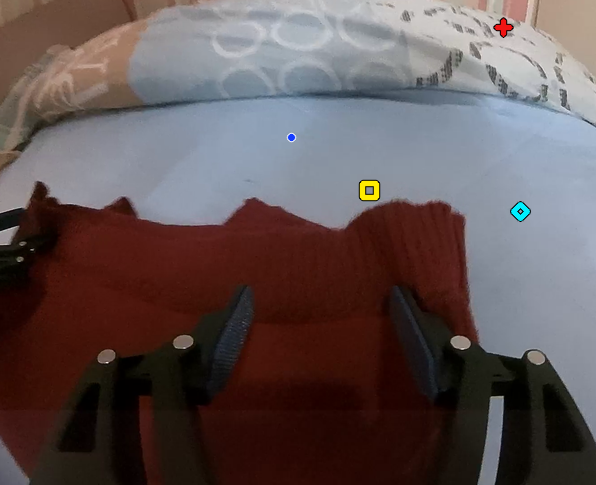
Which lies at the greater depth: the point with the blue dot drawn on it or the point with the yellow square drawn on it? point with the blue dot drawn on it
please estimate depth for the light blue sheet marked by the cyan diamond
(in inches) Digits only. 8.1
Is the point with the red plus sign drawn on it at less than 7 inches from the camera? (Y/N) N
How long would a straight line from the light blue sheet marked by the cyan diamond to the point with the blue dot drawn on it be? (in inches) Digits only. 10.5
